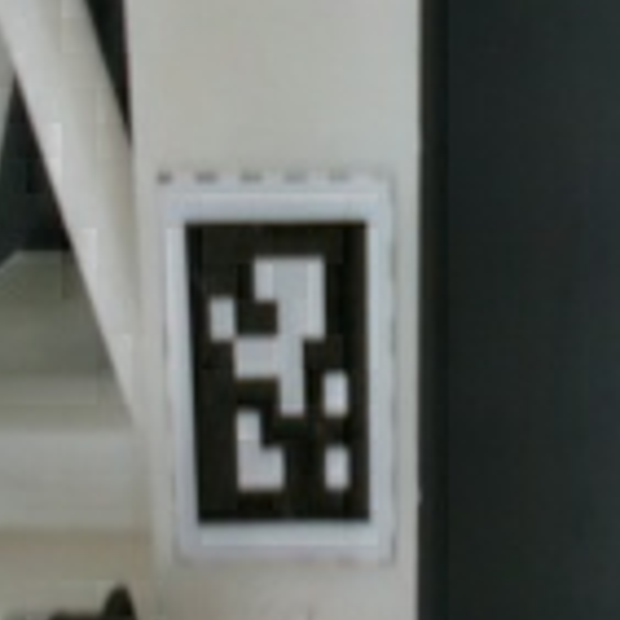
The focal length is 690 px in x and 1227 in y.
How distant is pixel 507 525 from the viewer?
7.20 inches

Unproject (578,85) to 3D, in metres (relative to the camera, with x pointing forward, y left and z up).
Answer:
(0.163, -0.065, 0.031)

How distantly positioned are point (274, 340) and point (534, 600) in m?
0.130

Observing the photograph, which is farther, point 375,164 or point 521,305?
point 521,305

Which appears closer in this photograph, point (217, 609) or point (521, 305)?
point (217, 609)

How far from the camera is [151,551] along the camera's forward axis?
0.309 ft

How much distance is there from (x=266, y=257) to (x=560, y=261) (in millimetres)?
113

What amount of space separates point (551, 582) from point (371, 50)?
0.449ft

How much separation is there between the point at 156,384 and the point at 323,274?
21 millimetres

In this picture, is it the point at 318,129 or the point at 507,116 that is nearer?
the point at 318,129

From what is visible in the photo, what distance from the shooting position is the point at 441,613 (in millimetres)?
189

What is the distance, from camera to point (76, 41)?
0.301ft

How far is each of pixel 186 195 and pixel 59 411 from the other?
0.031m

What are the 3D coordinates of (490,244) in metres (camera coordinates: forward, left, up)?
(0.171, -0.045, 0.009)

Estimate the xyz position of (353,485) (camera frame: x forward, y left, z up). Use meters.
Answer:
(0.083, -0.005, -0.012)

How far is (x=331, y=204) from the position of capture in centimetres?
7.8

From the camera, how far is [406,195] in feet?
0.252

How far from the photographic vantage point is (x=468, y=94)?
0.166m

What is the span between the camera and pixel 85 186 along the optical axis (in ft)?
0.297

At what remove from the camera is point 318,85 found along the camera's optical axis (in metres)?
0.076
